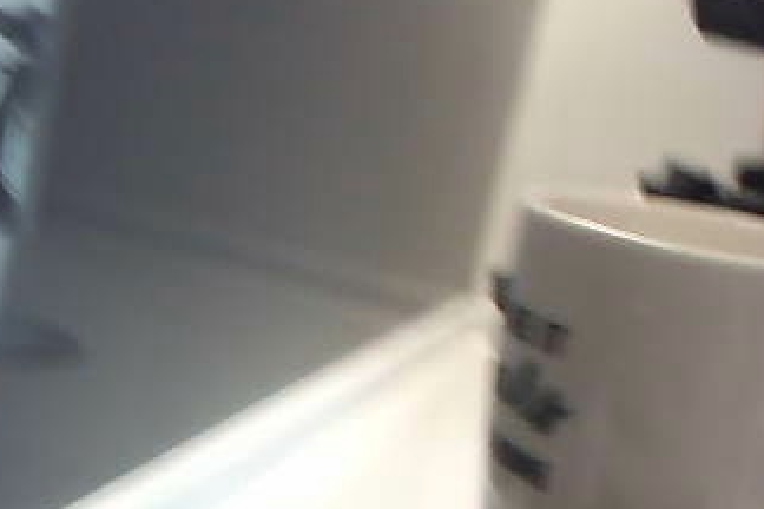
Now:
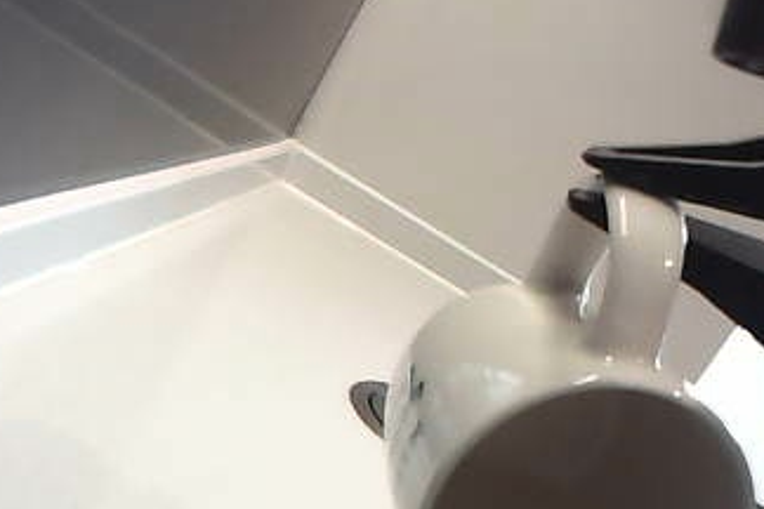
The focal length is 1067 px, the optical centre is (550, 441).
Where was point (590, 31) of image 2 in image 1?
[700, 111]
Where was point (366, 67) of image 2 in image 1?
[509, 214]
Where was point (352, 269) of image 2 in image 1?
hidden
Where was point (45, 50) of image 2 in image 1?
[248, 282]
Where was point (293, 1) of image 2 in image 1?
[432, 178]
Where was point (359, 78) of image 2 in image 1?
[506, 226]
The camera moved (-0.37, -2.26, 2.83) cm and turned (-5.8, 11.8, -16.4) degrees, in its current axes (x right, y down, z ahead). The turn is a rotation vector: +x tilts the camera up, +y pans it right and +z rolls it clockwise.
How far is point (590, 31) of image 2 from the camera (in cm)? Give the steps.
Same point in image 1: (700, 111)
Lens distortion: small
With the camera's turn undone = (700, 111) rotated by (5.8, -11.8, 16.4) degrees = (588, 23)
Disparity in y = 23 − 31 = -8 px, too small to triangulate
Estimated depth ≈ 128.7 cm
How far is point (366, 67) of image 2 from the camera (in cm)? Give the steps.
Same point in image 1: (509, 214)
Lens distortion: small
With the camera's turn undone = (509, 214) rotated by (5.8, -11.8, 16.4) degrees = (369, 58)
Disparity in y = 58 − 67 = -9 px, too small to triangulate
Estimated depth ≈ 130.2 cm
